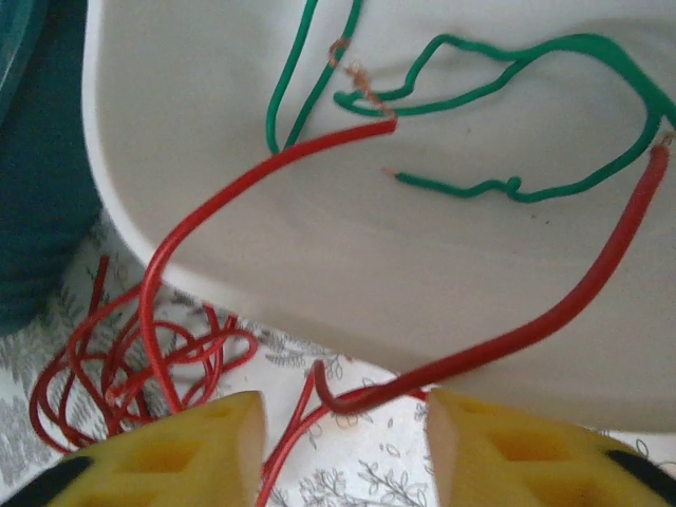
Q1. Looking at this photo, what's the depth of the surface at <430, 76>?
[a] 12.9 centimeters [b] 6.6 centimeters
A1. [a] 12.9 centimeters

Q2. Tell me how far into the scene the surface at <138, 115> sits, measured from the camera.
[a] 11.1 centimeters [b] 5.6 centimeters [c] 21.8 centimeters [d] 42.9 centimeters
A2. [a] 11.1 centimeters

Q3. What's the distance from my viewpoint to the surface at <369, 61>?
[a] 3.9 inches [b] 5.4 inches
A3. [b] 5.4 inches

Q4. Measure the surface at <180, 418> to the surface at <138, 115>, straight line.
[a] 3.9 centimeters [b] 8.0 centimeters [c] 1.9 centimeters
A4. [b] 8.0 centimeters

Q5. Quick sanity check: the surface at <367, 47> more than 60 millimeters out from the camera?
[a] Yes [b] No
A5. [a] Yes

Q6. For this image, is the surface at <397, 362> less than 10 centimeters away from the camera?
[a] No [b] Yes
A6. [b] Yes

